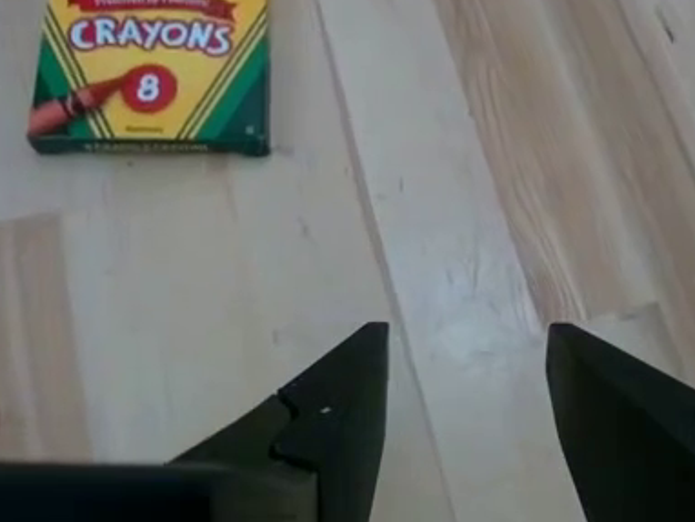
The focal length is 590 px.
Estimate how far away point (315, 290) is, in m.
0.187
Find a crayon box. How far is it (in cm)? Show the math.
Pixel: (151, 68)
Edge pixels: (45, 33), (269, 35)
Span in pixels = sqrt((269 - 45)^2 + (35 - 33)^2) = 224 px
True span: about 7.2 cm
Depth = focal length * true span / span in pixels = 590 * 7.2 / 224 = 19.0 cm
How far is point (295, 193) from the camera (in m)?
0.196
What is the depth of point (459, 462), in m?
0.177
